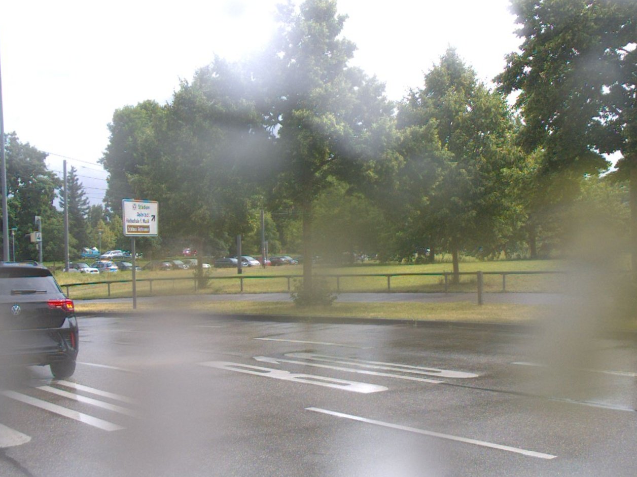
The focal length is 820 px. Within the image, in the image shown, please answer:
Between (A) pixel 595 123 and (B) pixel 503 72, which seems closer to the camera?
(B) pixel 503 72

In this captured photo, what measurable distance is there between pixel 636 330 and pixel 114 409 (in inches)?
410

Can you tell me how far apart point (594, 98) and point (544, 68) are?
1359 mm

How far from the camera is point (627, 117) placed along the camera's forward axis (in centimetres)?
1626

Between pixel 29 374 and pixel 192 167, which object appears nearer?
pixel 29 374

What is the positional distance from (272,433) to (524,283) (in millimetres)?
23671

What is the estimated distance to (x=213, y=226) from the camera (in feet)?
126

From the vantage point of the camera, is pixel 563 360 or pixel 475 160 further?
pixel 475 160

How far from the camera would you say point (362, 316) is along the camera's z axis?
20.6 metres

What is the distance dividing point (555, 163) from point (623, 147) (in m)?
2.19

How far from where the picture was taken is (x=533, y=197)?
19222mm

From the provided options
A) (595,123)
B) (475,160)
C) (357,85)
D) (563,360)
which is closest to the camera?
(563,360)

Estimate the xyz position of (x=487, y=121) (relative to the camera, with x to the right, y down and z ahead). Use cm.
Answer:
(593, -392, 2892)

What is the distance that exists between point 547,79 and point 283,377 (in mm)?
12057

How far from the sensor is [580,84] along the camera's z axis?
1736 cm

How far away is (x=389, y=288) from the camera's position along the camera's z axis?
99.7 ft

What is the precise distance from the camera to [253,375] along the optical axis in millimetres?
10997

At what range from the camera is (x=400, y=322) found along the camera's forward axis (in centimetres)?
1946

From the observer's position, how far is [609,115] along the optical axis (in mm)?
17753

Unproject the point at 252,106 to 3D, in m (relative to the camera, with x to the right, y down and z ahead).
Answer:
(-1.77, -3.38, 22.02)

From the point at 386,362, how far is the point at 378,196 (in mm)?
13333

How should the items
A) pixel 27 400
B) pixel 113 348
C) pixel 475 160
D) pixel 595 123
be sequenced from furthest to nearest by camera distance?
pixel 475 160 > pixel 595 123 > pixel 113 348 > pixel 27 400

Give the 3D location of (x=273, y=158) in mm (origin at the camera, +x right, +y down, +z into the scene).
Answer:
(-1338, -2268, 24274)
